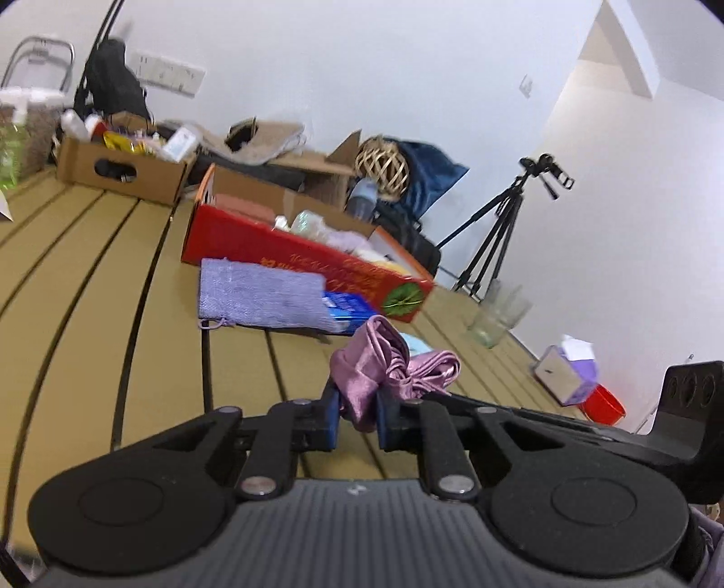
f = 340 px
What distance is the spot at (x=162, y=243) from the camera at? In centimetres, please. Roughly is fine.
35
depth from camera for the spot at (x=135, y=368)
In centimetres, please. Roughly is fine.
19
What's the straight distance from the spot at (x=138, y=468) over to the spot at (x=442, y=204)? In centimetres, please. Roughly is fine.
145
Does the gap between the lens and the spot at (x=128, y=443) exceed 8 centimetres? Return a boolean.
true
